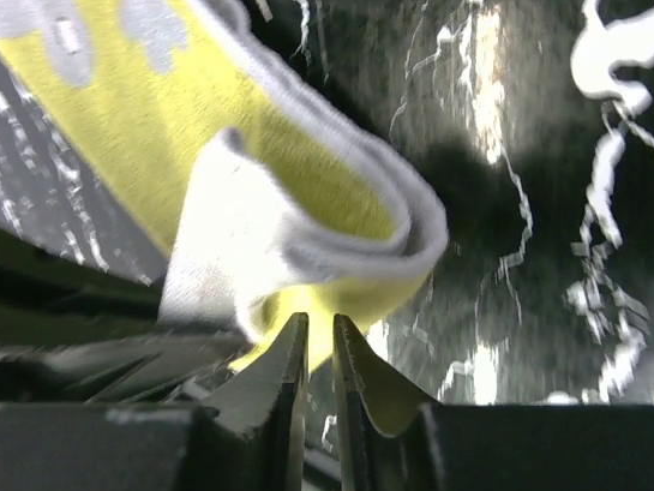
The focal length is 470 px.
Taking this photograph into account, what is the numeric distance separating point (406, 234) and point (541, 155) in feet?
0.135

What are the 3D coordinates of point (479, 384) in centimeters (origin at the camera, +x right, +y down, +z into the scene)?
(5.1, 4.7, 15.7)

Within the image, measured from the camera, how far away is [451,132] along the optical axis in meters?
0.126

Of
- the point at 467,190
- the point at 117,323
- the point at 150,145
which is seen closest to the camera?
the point at 467,190

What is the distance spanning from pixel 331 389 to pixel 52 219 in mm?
249

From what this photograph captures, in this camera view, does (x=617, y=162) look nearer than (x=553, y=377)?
Yes

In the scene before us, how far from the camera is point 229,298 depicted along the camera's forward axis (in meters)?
0.179

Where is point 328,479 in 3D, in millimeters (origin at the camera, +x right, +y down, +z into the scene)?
(1, 132, 259)

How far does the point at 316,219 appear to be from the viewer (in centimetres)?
15.4

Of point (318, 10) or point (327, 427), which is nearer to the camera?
point (318, 10)

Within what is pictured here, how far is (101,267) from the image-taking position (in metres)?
0.317

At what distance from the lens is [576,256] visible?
0.391ft

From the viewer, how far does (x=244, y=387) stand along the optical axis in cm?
8.7

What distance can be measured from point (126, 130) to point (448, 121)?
0.479 feet

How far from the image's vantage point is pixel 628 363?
0.122m

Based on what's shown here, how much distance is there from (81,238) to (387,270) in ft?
0.850

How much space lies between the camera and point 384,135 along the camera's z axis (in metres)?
0.138

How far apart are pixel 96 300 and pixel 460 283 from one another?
5.13 inches

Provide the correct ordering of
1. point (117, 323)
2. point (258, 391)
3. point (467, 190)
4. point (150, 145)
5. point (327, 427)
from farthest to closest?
1. point (327, 427)
2. point (150, 145)
3. point (117, 323)
4. point (467, 190)
5. point (258, 391)

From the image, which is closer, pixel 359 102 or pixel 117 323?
pixel 359 102

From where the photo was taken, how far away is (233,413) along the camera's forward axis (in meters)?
0.072

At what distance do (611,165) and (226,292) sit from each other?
130 millimetres

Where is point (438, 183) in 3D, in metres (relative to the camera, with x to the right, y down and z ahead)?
(0.032, -0.018, 0.134)
